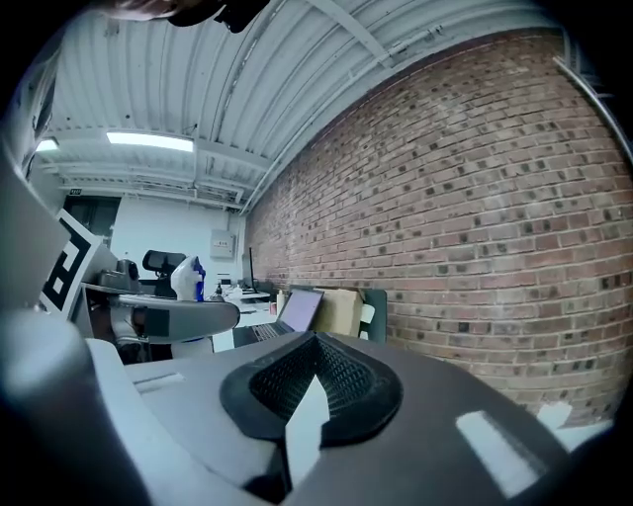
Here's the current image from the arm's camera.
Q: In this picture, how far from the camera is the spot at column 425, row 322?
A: 52.0 cm
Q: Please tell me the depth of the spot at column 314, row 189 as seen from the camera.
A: 124.0 cm
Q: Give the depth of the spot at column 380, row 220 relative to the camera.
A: 74.7 cm
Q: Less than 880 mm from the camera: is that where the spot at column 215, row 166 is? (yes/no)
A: no
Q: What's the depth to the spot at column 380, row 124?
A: 75.0 cm
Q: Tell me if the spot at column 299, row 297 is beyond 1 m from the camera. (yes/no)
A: no
